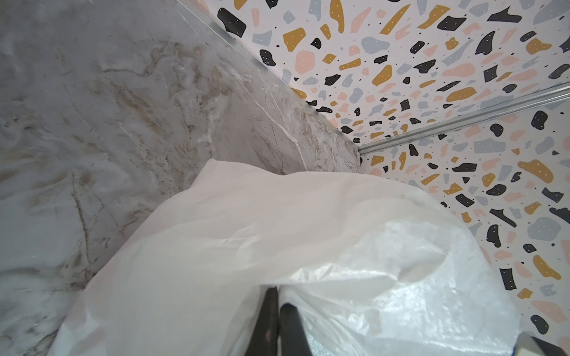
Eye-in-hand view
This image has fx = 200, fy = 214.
**Guess how far the point at (124,61) is from the lens.**
~256 mm.

**the point at (266,60) vs the point at (156,52), which is further away**
The point at (266,60).

**Tell me if the point at (260,322) is beyond 100 mm from the camera. Yes or no?**
No.

**Tell me the distance from the camera to the point at (66,162).**
~206 mm.

**Is the point at (351,144) more in the foreground than the point at (321,60)? Yes or no?**
No.

**How distant is the point at (156,52) from the point at (124,61)?**
~47 mm.

**Could you tell me how far apart the point at (266,60) and the point at (321,60) really are?**
~132 mm.

